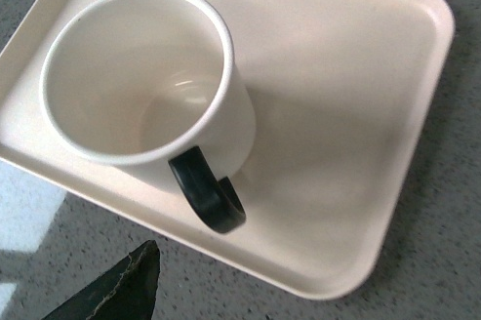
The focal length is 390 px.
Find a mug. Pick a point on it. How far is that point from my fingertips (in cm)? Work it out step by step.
Where the fingertips would meet: pixel (319, 253), depth ~ 10.0 cm
Mug: pixel (144, 96), depth ~ 25.8 cm
Forward = object depth - fingertip depth = 25.8 - 10.0 = 15.8 cm
Right of the fingertips ~ -10.4 cm
Down from the fingertips ~ -7.0 cm
Straight-line distance = sqrt(forward**2 + right**2 + down**2) = sqrt(15.8**2 + (-10.4)**2 + (-7.0)**2) = 20.2 cm
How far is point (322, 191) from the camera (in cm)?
24.2
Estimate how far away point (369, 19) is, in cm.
27.9
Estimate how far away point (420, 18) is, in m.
0.274
